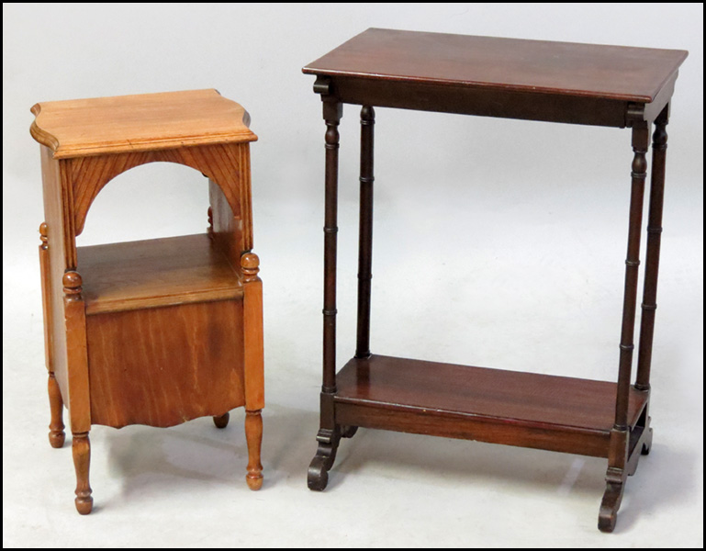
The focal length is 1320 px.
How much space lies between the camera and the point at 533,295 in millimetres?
5070

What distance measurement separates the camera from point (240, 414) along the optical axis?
427 cm

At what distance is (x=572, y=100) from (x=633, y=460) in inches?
45.0

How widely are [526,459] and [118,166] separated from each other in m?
1.52

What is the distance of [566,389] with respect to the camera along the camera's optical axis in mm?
3896

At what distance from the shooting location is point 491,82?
3.33 meters

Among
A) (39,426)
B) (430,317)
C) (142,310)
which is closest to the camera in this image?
(142,310)

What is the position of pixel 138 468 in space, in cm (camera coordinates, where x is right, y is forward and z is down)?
(-64, 393, 58)

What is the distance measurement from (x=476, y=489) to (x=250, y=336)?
805 mm

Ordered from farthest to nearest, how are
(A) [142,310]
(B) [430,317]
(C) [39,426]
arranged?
1. (B) [430,317]
2. (C) [39,426]
3. (A) [142,310]

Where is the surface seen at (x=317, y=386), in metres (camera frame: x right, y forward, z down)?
(-0.12, 4.45, 0.37)

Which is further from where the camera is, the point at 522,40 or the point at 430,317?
the point at 430,317

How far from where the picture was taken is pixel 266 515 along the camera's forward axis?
3.67 meters

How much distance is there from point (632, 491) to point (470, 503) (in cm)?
48

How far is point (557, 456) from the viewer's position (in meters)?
4.01

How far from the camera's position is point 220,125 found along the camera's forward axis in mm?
3539

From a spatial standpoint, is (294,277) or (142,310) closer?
(142,310)

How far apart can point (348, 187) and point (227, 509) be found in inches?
78.3

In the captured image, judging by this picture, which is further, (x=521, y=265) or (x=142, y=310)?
(x=521, y=265)

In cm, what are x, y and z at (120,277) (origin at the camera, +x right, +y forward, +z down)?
(-65, 367, 1)

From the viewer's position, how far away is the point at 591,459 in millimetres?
3996

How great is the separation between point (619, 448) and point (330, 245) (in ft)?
3.20

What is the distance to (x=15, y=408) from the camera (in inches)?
169
